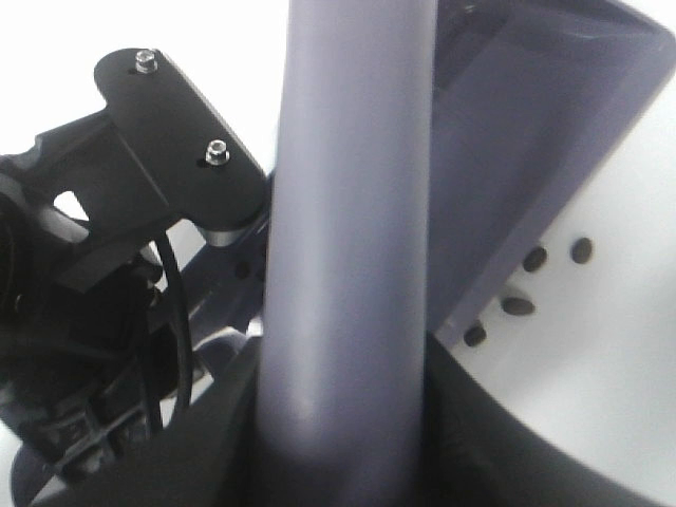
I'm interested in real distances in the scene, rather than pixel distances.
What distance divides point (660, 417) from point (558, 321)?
47 millimetres

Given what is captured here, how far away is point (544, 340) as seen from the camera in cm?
21.0

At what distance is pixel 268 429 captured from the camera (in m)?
0.086

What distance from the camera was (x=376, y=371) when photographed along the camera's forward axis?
0.275 ft

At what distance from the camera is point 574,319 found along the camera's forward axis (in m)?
0.207

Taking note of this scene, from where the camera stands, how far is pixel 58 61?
29.9 cm

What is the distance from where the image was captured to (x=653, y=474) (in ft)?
0.636

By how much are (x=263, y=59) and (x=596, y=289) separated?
7.04 inches

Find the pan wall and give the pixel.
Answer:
(527, 127)

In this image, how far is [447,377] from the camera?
0.095 metres

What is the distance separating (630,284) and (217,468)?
183mm

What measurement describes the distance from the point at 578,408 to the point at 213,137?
0.167m

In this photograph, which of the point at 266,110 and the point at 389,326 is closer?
the point at 389,326

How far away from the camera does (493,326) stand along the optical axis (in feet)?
0.712

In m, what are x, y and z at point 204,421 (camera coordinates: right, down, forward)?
(-0.020, 0.028, 0.081)

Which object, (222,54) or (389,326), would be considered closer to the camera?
(389,326)

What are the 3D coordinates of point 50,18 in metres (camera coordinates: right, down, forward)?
(-0.163, -0.123, 0.303)

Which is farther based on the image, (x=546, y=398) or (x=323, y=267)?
(x=546, y=398)
